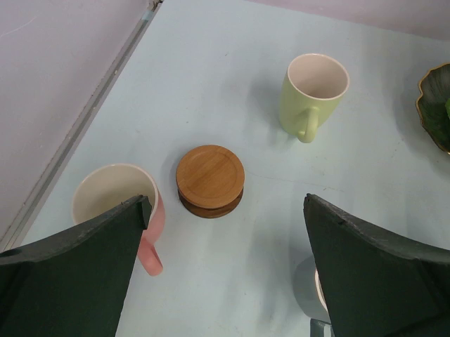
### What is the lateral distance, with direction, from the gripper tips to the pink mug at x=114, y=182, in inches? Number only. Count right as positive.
-4.7

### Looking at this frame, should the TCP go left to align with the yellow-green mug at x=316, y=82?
no

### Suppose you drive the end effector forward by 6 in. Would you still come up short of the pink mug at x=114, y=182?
no

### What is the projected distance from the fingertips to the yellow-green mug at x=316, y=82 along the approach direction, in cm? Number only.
26.8

